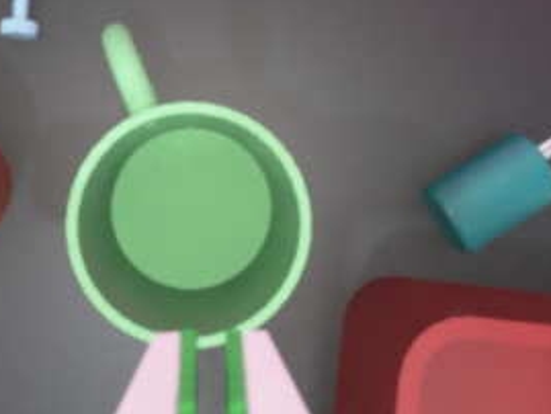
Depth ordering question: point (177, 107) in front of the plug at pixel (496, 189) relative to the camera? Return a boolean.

True

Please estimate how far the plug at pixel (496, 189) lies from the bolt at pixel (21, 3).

20.7 centimeters.

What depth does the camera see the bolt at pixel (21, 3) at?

26.3 centimeters.

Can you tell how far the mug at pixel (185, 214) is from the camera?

28.2 centimeters.

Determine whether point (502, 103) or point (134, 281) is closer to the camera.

Point (134, 281).

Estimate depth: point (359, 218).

29.5 centimeters.

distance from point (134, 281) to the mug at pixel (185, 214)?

4.0 centimeters.

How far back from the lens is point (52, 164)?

27.8 centimeters.

